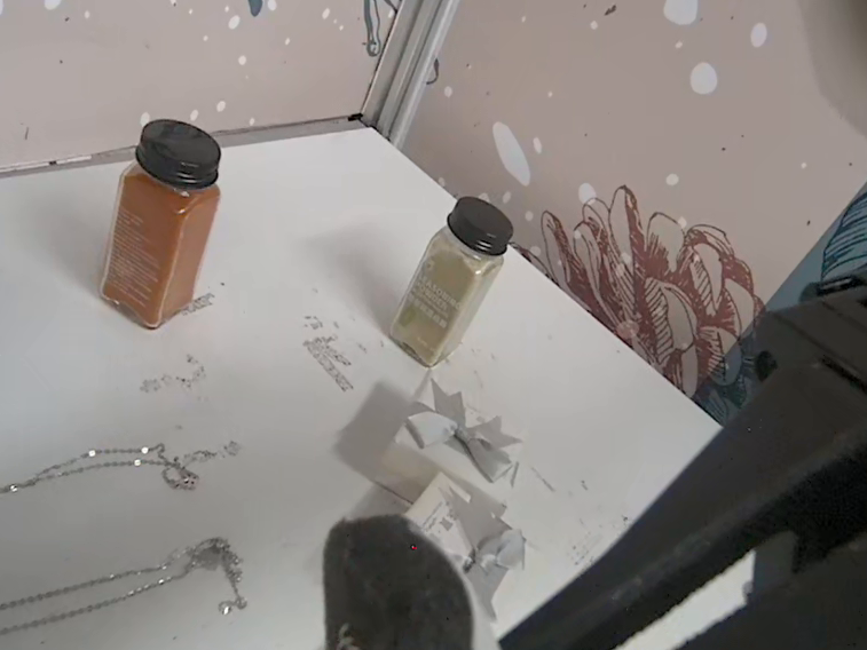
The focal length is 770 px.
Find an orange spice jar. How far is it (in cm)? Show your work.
Position in the image: (170, 189)
Edge pixels: (135, 320), (187, 123)
Apparent size = √((187 − 135)² + (320 − 123)²) = 204 px
Real size ≈ 11.0 cm
Distance from the camera = focal length × real size / apparent size = 770 × 11.0 / 204 = 41.5 cm
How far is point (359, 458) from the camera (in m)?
0.458
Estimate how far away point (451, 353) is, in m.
0.561
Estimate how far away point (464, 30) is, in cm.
77.1
